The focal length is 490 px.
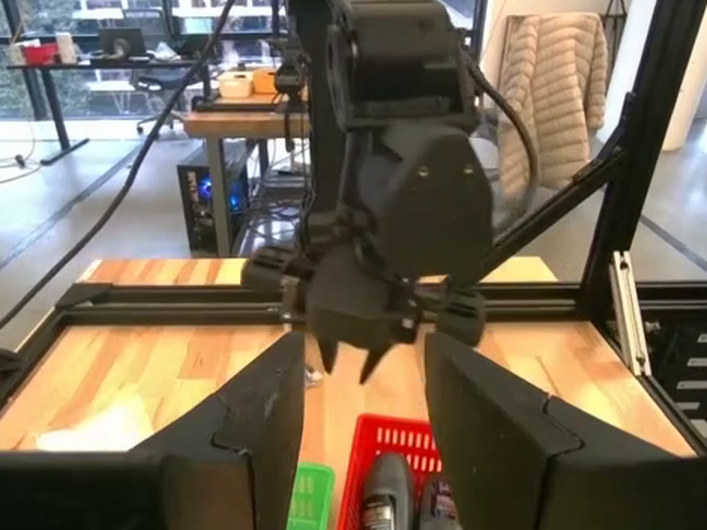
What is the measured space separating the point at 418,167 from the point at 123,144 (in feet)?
16.30

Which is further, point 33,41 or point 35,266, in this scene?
point 33,41

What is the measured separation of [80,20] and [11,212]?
191.7cm

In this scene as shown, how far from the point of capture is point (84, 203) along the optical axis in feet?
10.79

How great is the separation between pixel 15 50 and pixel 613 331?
182.17 inches

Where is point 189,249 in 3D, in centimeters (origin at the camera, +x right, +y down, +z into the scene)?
(-90.1, -8.3, 262.4)

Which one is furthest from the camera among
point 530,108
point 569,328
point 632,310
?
point 530,108

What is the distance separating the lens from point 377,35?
0.903 feet

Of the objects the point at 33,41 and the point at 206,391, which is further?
the point at 33,41

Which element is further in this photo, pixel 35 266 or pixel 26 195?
pixel 26 195

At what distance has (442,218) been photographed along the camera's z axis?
0.25 meters

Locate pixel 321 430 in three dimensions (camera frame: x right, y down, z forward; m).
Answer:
(-0.033, 0.171, 0.502)

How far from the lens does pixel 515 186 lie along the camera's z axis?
9.716 ft

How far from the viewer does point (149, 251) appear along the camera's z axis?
2605mm

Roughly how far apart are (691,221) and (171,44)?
4.11 meters

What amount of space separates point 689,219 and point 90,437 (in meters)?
3.54

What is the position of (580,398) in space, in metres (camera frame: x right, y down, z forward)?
(0.251, 0.149, 0.550)

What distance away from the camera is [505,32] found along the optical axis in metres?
3.05

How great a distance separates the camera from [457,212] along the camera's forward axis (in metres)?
0.25

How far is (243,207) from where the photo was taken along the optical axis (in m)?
2.61

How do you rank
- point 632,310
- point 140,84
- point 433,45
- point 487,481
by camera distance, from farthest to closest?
point 140,84, point 632,310, point 433,45, point 487,481

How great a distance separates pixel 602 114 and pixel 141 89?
373.9cm

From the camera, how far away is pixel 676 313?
0.67m
